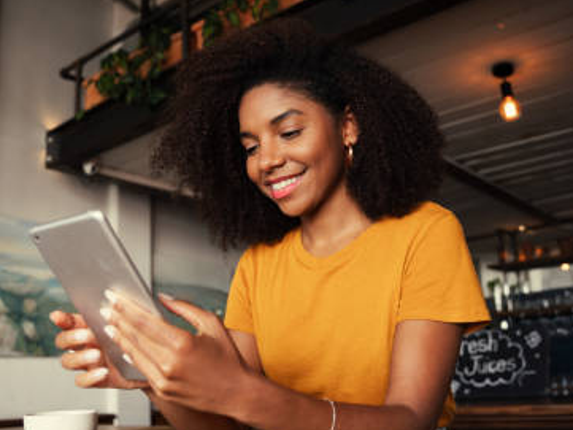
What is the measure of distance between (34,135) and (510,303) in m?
4.12

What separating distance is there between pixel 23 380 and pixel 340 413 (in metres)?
4.28

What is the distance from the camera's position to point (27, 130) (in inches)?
196

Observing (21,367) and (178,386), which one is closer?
(178,386)

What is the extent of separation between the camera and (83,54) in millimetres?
5724

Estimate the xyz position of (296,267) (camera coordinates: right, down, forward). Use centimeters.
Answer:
(2, 13, 147)

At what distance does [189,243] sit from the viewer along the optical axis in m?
6.22

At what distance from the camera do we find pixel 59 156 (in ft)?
16.1

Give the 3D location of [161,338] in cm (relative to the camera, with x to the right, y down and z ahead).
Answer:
(-16, 16, 75)

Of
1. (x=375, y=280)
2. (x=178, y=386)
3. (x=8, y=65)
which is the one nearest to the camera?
(x=178, y=386)

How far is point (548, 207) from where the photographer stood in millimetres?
6545

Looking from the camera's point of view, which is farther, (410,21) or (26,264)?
(26,264)

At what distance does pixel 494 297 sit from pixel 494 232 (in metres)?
2.62

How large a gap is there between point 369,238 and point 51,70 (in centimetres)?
470

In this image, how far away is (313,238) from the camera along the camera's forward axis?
1526mm

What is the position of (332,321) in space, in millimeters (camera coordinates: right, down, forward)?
(104, 241, 1343)

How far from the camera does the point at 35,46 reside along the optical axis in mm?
5234

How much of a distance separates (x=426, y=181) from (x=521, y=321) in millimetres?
3574

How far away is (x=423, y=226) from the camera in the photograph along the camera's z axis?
1310mm

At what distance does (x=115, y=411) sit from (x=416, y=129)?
174 inches

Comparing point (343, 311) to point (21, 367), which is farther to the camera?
point (21, 367)

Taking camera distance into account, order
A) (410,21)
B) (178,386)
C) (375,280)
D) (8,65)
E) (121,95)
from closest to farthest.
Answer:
(178,386) → (375,280) → (410,21) → (121,95) → (8,65)

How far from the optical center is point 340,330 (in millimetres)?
1324
